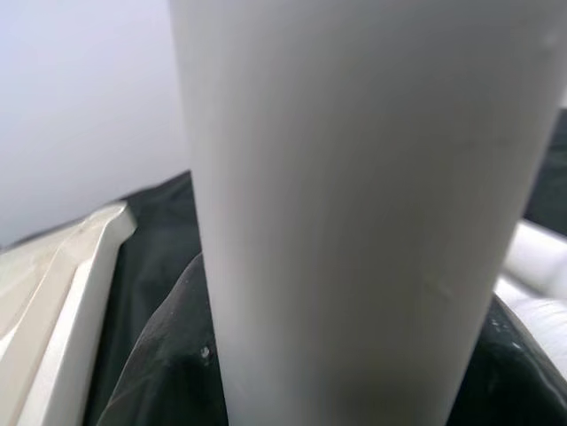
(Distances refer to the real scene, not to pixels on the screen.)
The vector from the point at (67, 242) to the point at (460, 132) has a length of 18 in.
Given the point at (82, 341) and the point at (299, 236), the farther one from the lens is the point at (82, 341).
In this image, the depth of the point at (503, 224) is roughly 2 in.
